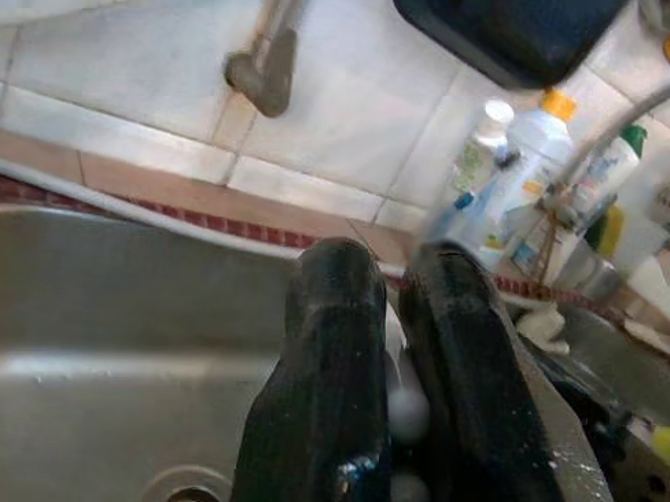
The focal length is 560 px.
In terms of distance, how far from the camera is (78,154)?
44.0 centimetres

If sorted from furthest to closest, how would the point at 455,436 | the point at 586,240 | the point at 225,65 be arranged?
the point at 586,240 > the point at 225,65 > the point at 455,436

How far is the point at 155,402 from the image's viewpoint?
1.541 ft

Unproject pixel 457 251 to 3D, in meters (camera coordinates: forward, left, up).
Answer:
(0.092, -0.021, 0.000)

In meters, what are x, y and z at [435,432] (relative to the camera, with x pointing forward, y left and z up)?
(0.067, -0.012, -0.022)

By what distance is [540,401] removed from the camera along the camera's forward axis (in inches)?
2.53

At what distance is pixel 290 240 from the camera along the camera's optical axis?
1.643 feet

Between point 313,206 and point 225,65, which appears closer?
point 225,65

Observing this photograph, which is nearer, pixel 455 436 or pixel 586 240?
pixel 455 436

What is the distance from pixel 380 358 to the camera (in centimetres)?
7.0

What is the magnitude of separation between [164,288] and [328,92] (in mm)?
236

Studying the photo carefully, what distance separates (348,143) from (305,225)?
0.10 meters

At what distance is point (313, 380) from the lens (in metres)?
0.06

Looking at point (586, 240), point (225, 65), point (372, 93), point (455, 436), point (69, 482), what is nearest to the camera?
point (455, 436)

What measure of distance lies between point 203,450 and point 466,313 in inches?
17.15

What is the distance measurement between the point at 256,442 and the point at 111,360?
443mm

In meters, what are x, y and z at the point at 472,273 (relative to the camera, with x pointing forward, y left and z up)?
(0.084, -0.021, -0.003)

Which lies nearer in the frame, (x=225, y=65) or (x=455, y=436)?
(x=455, y=436)

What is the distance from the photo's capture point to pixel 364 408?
2.40 inches

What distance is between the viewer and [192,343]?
1.648 ft

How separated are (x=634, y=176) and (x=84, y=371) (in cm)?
77.4

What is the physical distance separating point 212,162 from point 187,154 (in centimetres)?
2.5

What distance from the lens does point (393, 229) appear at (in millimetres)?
654
